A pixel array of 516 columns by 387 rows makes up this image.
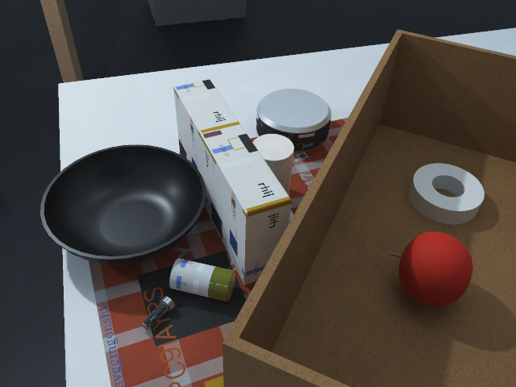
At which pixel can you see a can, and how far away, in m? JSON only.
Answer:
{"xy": [294, 118], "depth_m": 0.544}

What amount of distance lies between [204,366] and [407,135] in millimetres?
362

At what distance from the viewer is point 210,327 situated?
15.57 inches

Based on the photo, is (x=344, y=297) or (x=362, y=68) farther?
(x=362, y=68)

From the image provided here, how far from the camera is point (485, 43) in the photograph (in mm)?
759

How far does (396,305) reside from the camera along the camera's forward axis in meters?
0.413

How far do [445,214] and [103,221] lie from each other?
32.7 centimetres

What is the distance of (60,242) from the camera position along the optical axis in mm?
401

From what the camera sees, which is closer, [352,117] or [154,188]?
[352,117]

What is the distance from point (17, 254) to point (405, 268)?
3.856 feet

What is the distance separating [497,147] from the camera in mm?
550

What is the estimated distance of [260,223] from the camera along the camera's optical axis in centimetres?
37.6

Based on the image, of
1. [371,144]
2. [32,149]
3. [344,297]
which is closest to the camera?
[344,297]

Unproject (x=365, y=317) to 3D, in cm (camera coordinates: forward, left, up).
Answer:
(40.4, -8.8, -10.2)

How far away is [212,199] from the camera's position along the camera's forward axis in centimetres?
45.0

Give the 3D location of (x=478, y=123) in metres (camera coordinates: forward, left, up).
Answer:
(0.541, -0.243, 0.077)

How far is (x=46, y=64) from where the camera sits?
1.969 metres

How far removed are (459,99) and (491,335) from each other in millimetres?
258
